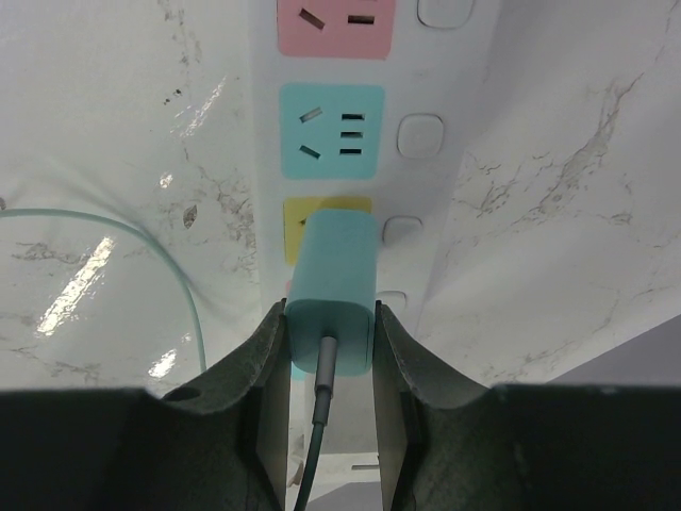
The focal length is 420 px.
depth at point (524,377) ... 12.0 in
camera range to point (99,217) ... 7.4 in
depth reading for point (314,351) ... 3.9 in
proximity winner point (52,295) vs point (519,104) ... point (519,104)
depth order point (584,266) vs point (42,241) - farther ... point (584,266)
